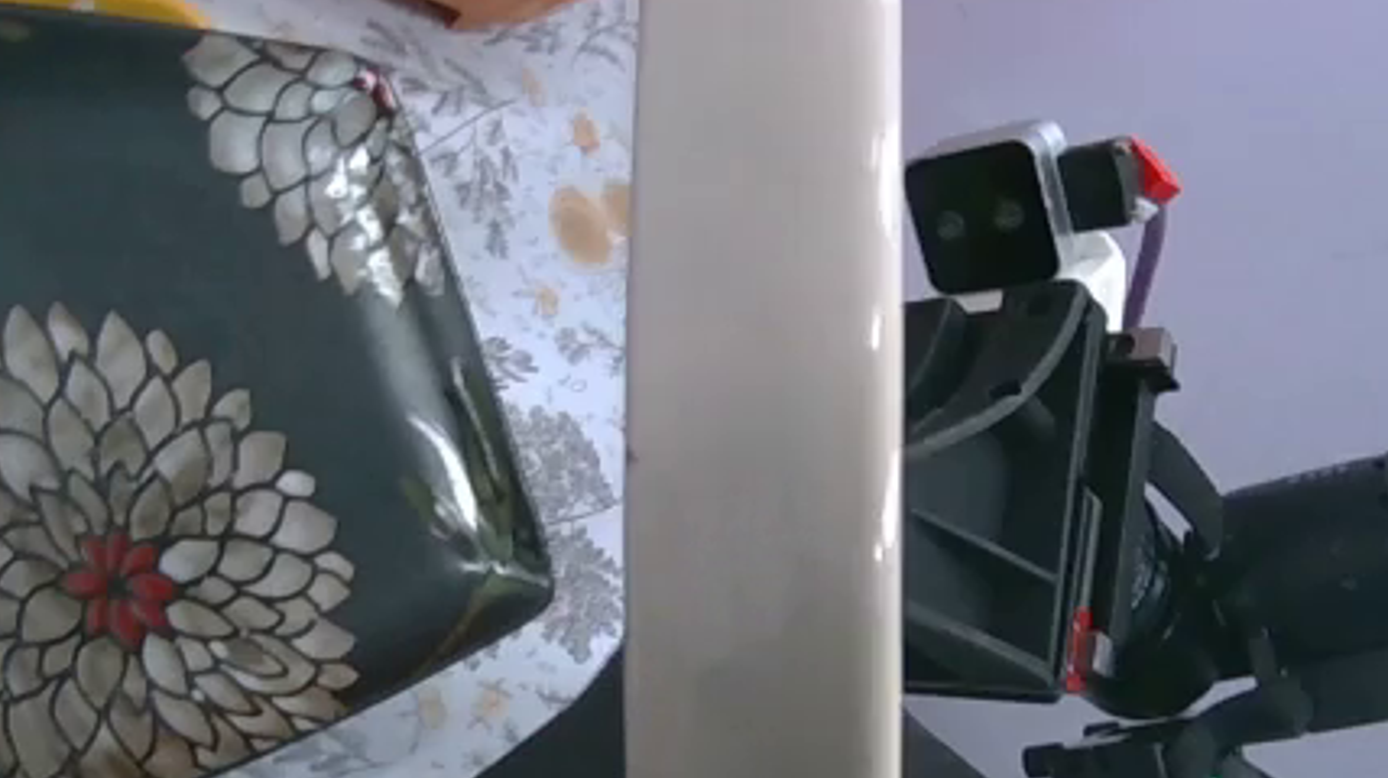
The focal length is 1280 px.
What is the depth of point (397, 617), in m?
0.366
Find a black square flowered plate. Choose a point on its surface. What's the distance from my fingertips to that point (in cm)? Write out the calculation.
Where the fingertips would meet: at (744, 636), depth ≈ 14.9 cm
Black square flowered plate: at (105, 471), depth ≈ 31.2 cm
Ahead = object depth - fingertip depth = 31.2 - 14.9 = 16.3 cm
Right of the fingertips ≈ -15.9 cm
Down from the fingertips ≈ -2.1 cm
Straight-line distance = sqrt(ahead^2 + right^2 + down^2) = sqrt(16.3^2 + (-15.9)^2 + (-2.1)^2) = 22.9 cm
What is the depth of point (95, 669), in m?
0.293
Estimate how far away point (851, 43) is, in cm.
7.2
